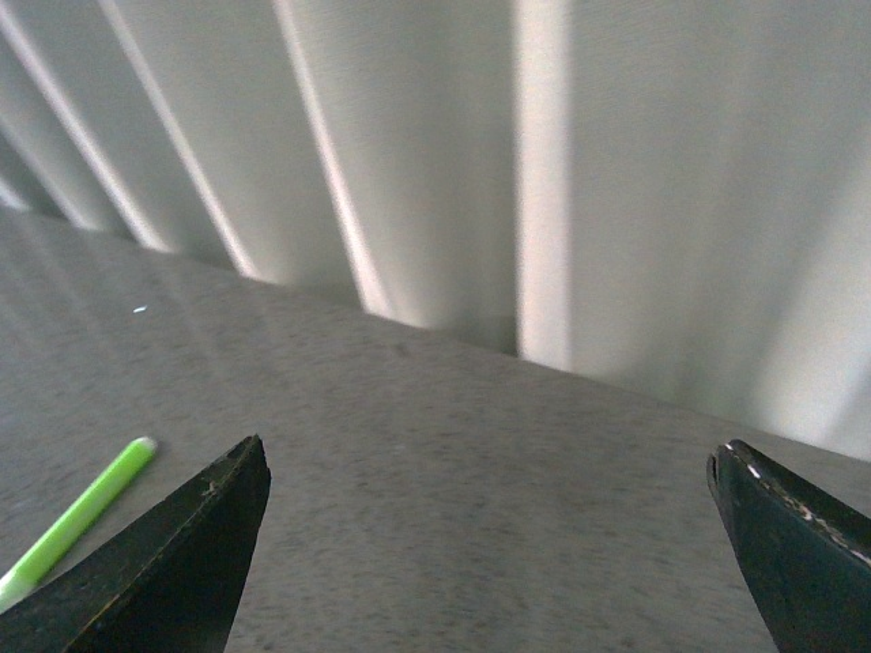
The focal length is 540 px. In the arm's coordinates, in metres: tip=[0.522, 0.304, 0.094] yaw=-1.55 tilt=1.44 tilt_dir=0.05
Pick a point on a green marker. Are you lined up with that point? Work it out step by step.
Green marker: pixel (22, 578)
Going straight down, the gripper lands: below the picture
Error right in the picture ≈ -0.284 m
Error up in the picture ≈ 0.091 m
Picture right, in the arm's axes = (cos(yaw), sin(yaw)) = (cos(-1.55), sin(-1.55)) = (0.021, -1.000)
Picture up, in the arm's axes = (-sin(yaw), cos(yaw)) = (1.000, 0.021)
Move = error right × picture right + error up × picture up = -0.284 × (0.021, -1.000) + 0.091 × (1.000, 0.021) = (0.085, 0.286) m
New position = tip + move = (0.522, 0.304) + (0.085, 0.286) = (0.607, 0.590) m
Length of the move = √(0.085² + 0.286²) = 0.298 m
Lined up (within 0.02 m)? 0.298 ≥ 0.02, so no
